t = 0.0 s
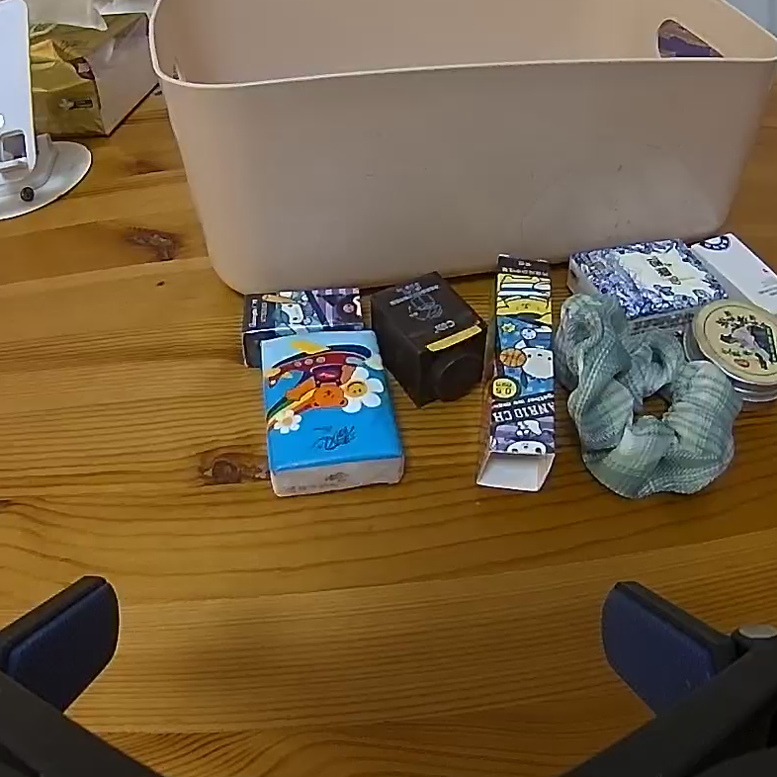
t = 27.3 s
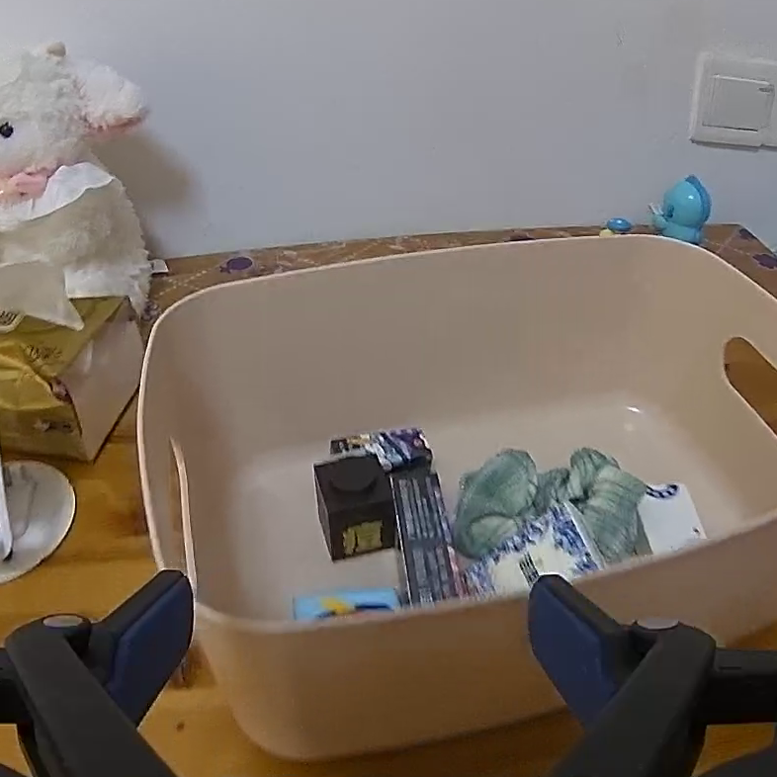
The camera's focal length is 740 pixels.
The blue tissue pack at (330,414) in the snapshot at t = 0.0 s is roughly 2 in across.
